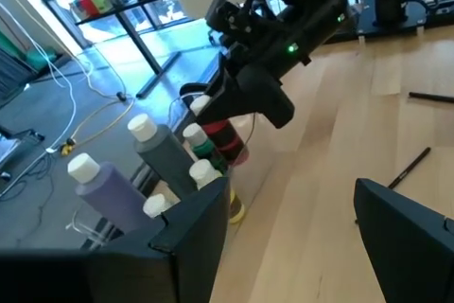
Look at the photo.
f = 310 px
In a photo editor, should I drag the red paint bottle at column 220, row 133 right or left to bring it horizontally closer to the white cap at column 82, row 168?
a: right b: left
b
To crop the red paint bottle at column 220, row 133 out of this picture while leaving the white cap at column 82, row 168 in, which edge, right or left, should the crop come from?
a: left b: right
b
